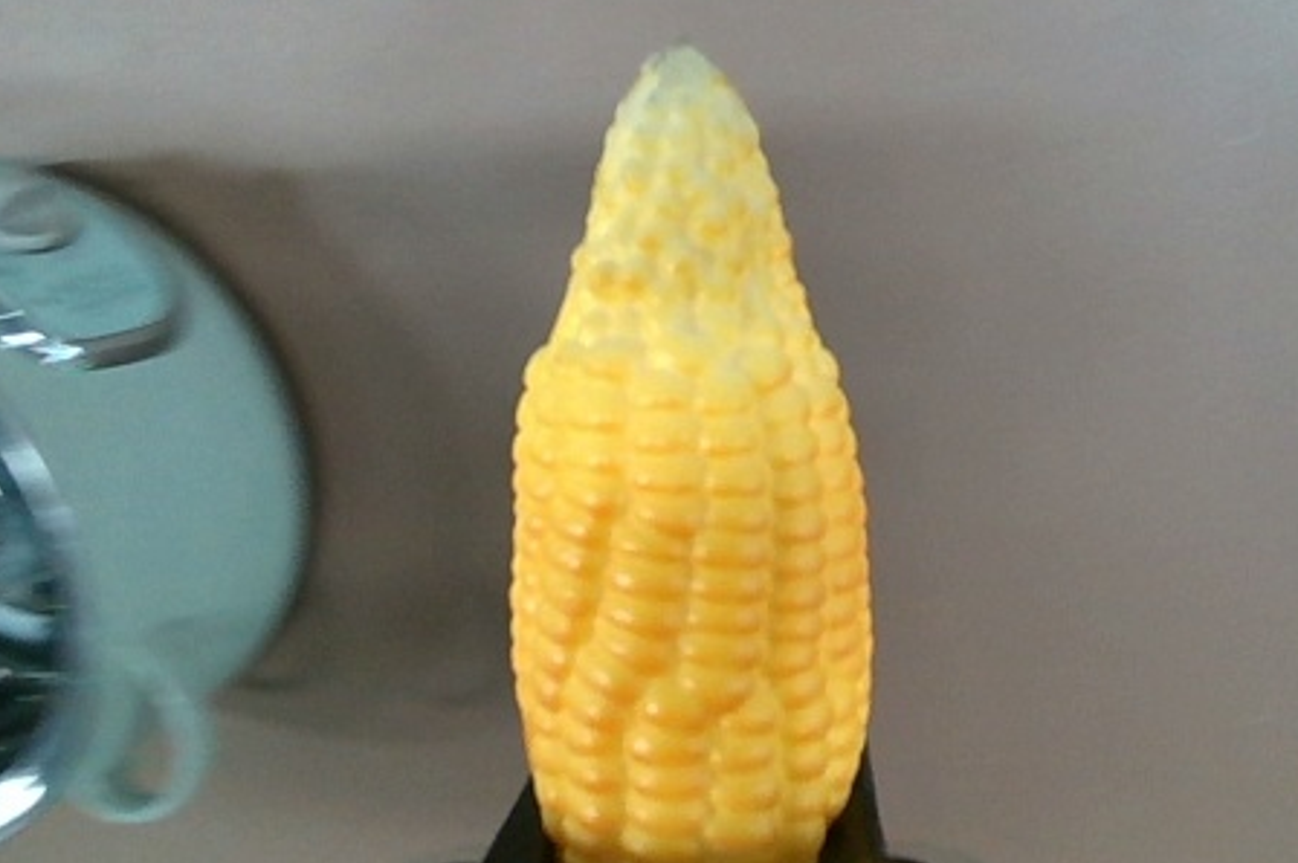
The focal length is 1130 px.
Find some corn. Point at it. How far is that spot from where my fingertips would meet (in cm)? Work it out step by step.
Where the fingertips would meet: pixel (707, 789), depth: about 16.4 cm
Corn: pixel (693, 571), depth: about 11.5 cm
Ahead = object depth - fingertip depth = 11.5 - 16.4 = -4.9 cm
Right of the fingertips: about 0.2 cm
Down from the fingertips: about -4.0 cm
Distance = sqrt(ahead^2 + right^2 + down^2) = sqrt((-4.9)^2 + 0.2^2 + (-4.0)^2) = 6.3 cm
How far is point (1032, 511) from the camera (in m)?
0.421
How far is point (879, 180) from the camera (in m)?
0.401
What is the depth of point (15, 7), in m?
0.461
